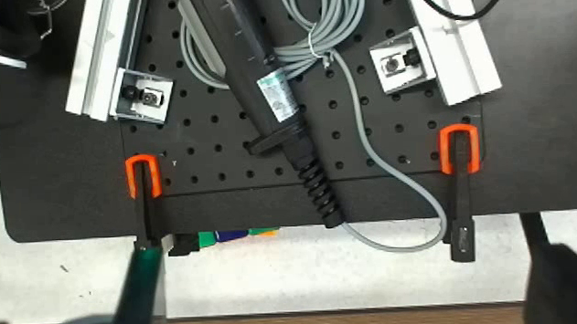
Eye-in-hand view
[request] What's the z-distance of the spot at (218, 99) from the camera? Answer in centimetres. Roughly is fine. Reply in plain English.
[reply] Looks like 59 cm.
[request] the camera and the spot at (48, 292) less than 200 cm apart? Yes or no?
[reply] Yes.
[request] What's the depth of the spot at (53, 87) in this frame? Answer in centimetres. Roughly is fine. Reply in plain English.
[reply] It's roughly 63 cm from the lens.
